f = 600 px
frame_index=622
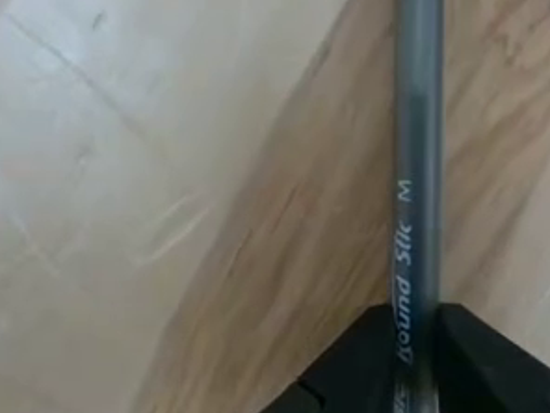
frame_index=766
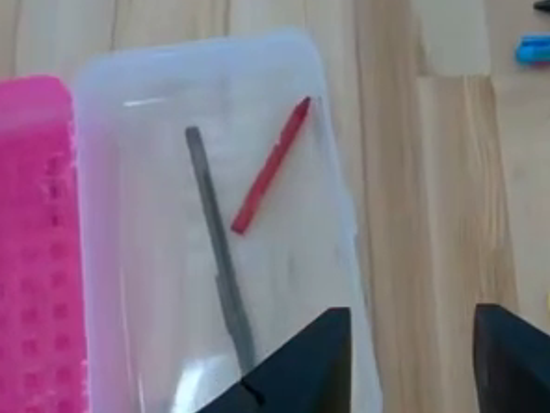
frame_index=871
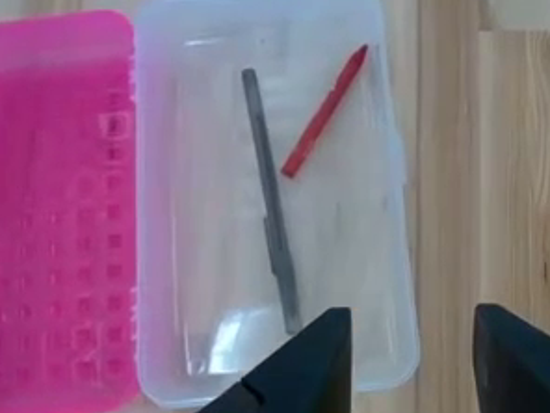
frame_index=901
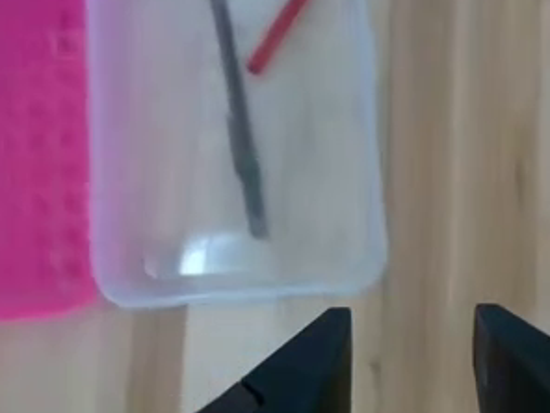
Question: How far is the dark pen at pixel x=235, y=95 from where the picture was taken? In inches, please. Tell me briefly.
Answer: Estimated at 12.7 in.

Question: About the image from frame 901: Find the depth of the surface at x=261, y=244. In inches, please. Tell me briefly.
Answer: Depth: 12.1 in.

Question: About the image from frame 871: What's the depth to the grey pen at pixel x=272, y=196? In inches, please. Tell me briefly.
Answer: About 13.2 in from the camera.

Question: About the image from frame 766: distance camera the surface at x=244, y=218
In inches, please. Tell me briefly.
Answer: Estimated at 13.2 in.

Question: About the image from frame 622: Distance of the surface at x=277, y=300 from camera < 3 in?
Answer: no

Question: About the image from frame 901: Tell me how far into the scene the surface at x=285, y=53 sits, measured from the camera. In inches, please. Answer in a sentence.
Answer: Its depth is about 12.7 in.

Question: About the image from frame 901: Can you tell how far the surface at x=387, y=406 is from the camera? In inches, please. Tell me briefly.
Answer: About 11.3 in.

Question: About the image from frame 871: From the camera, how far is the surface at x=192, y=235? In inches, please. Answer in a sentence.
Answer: I'd say 13.3 in.

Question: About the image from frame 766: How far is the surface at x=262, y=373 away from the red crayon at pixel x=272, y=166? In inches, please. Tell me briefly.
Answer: Just about 10.6 in.

